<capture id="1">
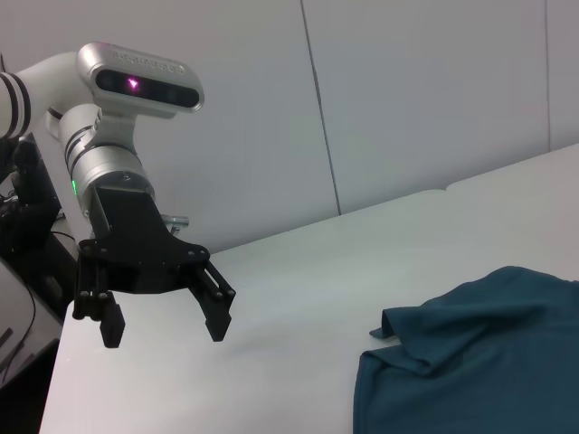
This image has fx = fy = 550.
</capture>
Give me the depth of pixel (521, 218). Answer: Close to 28.6 in.
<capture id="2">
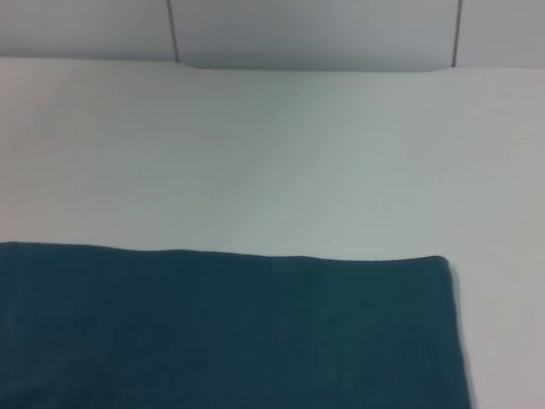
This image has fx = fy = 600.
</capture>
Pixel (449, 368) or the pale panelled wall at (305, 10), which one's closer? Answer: Pretty sure it's pixel (449, 368).
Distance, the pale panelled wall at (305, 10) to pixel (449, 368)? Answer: It's about 20.4 in.
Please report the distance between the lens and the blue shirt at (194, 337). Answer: 15.6 in or so.
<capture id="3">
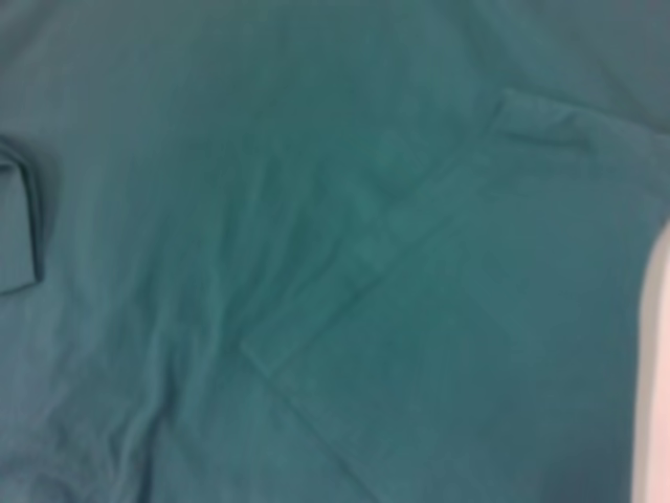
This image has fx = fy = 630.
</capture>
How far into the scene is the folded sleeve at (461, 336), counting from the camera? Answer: Maybe 10.7 in.
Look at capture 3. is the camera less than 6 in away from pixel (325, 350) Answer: Nope
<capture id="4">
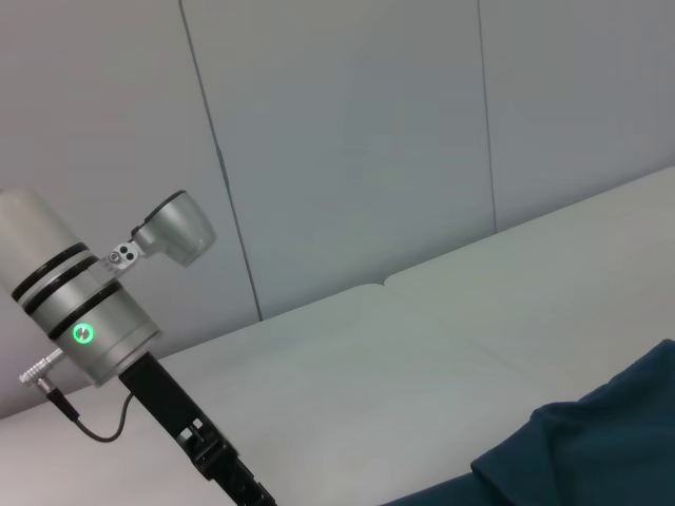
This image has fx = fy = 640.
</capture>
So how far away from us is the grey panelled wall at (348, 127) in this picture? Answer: Close to 31.2 in.
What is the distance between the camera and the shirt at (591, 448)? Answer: Its depth is about 19.6 in.
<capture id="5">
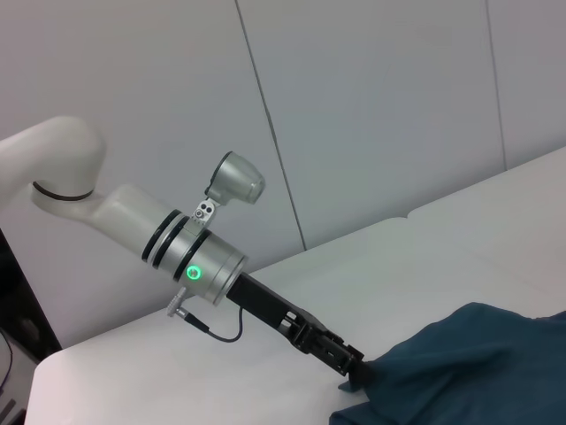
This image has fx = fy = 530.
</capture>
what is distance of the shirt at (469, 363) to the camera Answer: Somewhere near 19.4 in.
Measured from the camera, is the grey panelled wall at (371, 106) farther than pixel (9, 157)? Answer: Yep
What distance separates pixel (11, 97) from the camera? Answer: 26.1 in, roughly.
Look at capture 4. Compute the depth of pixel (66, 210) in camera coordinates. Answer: It's about 27.2 in away.
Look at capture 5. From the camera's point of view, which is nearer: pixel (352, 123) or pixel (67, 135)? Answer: Pixel (67, 135), I think.
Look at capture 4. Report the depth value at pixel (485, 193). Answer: Depth: 36.1 in.
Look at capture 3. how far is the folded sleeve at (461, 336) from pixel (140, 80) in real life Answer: About 10.1 in apart.
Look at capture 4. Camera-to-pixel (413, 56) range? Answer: 31.3 in, roughly.
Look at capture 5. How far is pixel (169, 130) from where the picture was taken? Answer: About 28.8 in.
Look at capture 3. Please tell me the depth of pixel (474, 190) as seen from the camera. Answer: 11.9 in.
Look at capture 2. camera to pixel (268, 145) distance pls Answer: Maybe 24.5 in.
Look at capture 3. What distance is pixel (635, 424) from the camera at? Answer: The camera is 9.6 in from pixel (635, 424).
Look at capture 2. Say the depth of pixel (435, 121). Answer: Somewhere near 25.2 in.
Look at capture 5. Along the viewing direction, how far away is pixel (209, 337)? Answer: Approximately 27.1 in.
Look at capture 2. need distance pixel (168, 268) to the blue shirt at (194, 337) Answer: Approximately 3.2 in.
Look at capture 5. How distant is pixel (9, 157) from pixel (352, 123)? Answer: It comes to 19.9 in.
